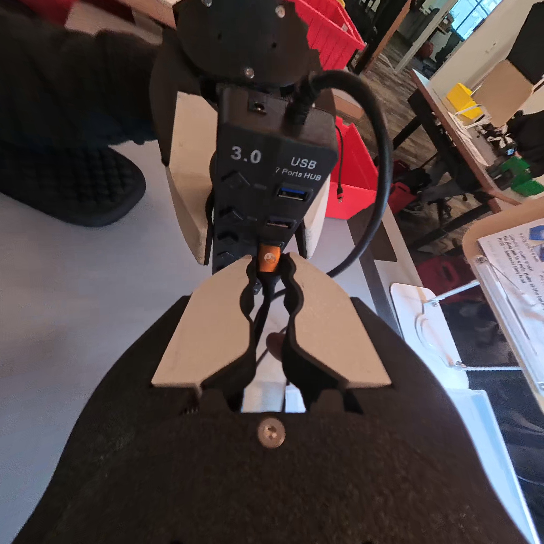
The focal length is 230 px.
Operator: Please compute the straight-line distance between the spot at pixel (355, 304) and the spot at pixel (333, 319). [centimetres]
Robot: Looks like 1.4 centimetres.
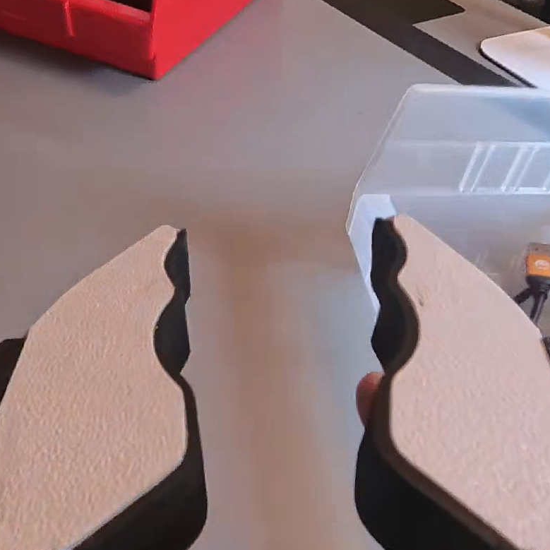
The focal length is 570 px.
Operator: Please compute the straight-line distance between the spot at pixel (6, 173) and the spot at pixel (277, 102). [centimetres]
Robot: Looks like 19.2 centimetres.
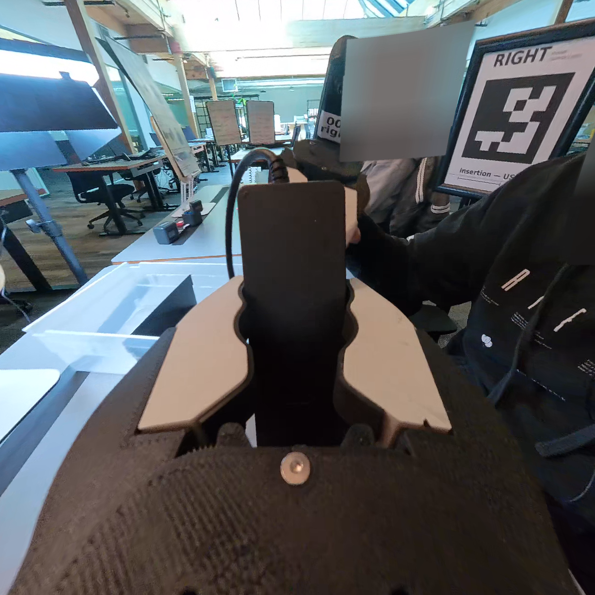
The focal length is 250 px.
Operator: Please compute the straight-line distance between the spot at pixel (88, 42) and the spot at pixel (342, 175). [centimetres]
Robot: Looks like 615.5 centimetres.
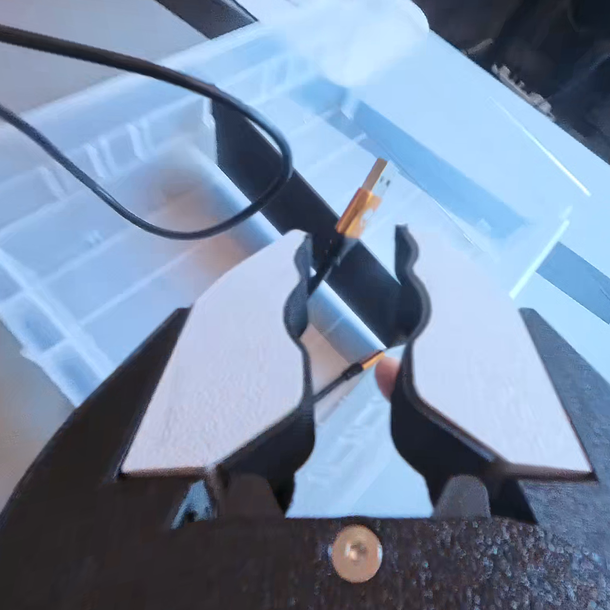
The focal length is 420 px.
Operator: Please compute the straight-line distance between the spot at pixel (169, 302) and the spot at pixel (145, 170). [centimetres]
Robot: Looks like 8.3 centimetres.
